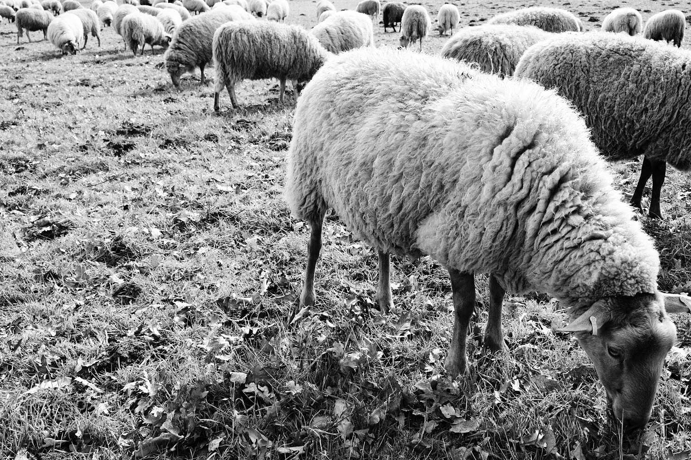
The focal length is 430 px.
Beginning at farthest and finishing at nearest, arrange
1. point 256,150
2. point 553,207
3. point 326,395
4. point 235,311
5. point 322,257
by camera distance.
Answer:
point 256,150
point 322,257
point 235,311
point 326,395
point 553,207

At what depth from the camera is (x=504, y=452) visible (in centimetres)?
228

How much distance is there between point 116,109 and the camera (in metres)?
9.00

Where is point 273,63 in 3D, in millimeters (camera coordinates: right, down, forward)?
(-1622, -3737, 9642)

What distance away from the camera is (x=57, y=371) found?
290 cm

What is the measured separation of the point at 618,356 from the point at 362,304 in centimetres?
187

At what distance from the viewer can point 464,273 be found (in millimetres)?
2573

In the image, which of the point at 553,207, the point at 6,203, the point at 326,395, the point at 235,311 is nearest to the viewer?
the point at 553,207

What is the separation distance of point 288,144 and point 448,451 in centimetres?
553

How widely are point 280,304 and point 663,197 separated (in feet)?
14.7

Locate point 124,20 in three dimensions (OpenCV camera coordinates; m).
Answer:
(-8.69, -8.22, 16.88)

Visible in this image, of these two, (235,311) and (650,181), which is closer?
(235,311)

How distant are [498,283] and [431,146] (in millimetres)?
1034

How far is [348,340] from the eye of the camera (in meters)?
3.09

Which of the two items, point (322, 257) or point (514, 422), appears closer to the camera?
point (514, 422)

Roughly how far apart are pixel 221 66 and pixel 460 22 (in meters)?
20.3

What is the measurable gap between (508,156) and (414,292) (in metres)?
1.69

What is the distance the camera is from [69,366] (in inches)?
115

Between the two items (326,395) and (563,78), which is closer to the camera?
(326,395)

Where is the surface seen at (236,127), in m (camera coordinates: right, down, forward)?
(-2.03, -1.91, 8.00)

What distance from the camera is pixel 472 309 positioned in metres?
2.68

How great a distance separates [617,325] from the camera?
2.00 m

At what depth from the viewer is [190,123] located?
8.08m
